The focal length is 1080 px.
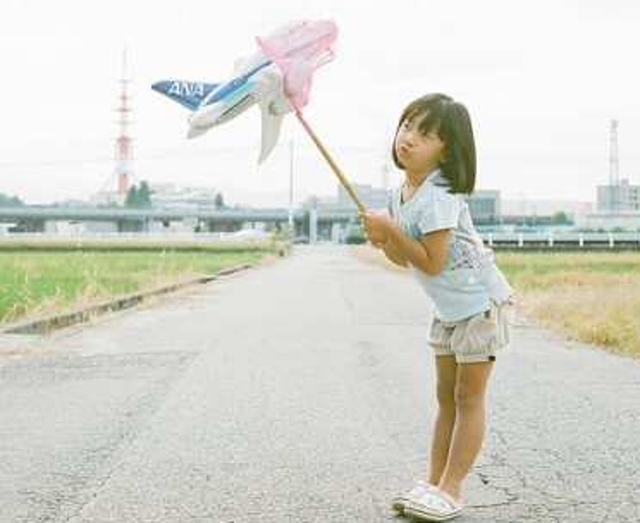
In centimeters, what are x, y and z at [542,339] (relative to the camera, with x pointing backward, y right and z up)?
(-1135, 235, -82)

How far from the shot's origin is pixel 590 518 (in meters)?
3.96

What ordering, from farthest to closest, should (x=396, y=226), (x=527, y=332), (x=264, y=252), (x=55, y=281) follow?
1. (x=264, y=252)
2. (x=55, y=281)
3. (x=527, y=332)
4. (x=396, y=226)

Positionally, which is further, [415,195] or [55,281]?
[55,281]

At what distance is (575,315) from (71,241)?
2046 inches

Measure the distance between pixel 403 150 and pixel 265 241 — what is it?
68987 millimetres

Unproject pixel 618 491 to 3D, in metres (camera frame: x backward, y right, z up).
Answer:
(-4.40, 1.22, -0.93)

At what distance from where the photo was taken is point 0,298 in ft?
48.8

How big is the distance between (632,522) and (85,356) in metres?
6.49

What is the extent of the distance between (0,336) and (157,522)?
24.7 ft

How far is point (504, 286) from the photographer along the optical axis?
12.9 feet

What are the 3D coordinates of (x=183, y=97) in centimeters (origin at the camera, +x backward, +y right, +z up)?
(-393, -50, 60)

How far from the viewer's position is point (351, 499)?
14.0ft

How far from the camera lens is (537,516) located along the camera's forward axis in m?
3.99

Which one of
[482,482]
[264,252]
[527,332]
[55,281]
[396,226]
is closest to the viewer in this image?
[396,226]

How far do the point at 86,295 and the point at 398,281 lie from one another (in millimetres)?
11676

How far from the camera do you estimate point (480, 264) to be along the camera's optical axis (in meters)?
3.94

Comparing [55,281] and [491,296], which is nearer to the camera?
[491,296]

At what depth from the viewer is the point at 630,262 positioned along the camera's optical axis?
117 feet

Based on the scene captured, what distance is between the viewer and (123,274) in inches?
955

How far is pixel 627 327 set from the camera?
35.2 ft

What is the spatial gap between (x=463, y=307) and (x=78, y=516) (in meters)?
1.60

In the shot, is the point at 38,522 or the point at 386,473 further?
the point at 386,473
